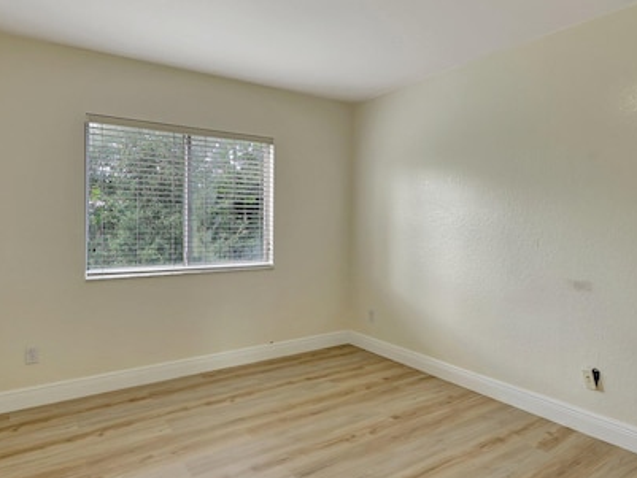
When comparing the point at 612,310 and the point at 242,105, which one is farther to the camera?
the point at 242,105

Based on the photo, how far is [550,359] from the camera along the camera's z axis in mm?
2755

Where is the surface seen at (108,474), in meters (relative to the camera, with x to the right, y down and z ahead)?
(-1.02, 1.15, 2.27)

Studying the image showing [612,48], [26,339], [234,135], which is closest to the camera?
[612,48]

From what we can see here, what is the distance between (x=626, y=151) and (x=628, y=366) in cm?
119

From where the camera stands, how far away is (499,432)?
2.61 m

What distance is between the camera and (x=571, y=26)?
2.53 meters

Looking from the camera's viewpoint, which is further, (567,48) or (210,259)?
(210,259)

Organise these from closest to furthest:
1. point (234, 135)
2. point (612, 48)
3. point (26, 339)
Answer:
point (612, 48)
point (26, 339)
point (234, 135)

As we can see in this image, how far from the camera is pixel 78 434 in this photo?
267cm

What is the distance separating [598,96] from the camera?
245cm

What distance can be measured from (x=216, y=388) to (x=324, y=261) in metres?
1.54

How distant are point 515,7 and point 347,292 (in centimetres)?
292

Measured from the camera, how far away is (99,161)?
3.19 meters

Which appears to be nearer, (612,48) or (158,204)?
(612,48)

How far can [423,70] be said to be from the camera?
11.0 ft

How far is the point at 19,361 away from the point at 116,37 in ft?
7.17

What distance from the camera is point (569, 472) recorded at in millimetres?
2194

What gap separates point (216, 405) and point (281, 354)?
108 cm

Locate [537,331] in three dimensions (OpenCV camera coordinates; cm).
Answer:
(143, 59, 282)

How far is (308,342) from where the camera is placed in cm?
421

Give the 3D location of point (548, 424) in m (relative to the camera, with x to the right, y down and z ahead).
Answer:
(1.43, 1.14, 2.70)

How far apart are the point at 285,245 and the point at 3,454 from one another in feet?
7.73
